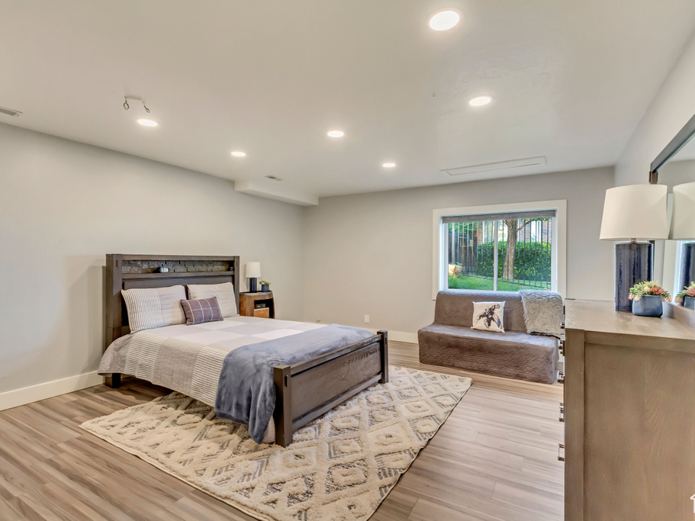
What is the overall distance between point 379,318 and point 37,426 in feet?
14.3

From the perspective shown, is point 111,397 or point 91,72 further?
point 111,397

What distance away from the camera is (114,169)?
367 centimetres

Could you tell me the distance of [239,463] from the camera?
7.28 ft

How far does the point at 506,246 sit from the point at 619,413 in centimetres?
405

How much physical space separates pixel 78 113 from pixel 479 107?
10.2ft

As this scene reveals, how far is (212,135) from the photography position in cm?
319

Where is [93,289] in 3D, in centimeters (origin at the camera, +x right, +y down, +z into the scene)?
(-263, 30, 352)

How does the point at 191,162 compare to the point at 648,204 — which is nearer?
the point at 648,204

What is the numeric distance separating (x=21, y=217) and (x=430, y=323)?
16.3ft

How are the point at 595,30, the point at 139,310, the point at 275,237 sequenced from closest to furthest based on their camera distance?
the point at 595,30 → the point at 139,310 → the point at 275,237

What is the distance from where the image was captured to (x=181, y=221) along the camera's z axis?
4.35m

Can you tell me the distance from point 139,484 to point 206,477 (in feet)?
1.22

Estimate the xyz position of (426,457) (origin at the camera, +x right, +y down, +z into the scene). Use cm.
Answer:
(52, 130, 235)

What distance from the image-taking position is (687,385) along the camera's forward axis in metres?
1.25

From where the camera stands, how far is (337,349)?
118 inches

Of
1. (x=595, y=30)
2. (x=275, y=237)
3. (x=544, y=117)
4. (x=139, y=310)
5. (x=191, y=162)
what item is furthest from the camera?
(x=275, y=237)

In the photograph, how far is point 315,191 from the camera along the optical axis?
19.3ft

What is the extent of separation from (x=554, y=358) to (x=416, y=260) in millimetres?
2264

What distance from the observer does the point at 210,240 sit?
475 cm

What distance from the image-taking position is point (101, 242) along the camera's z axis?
3.57 m

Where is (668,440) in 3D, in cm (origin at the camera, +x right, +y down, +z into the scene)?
(110, 62, 126)

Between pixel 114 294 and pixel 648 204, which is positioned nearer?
pixel 648 204
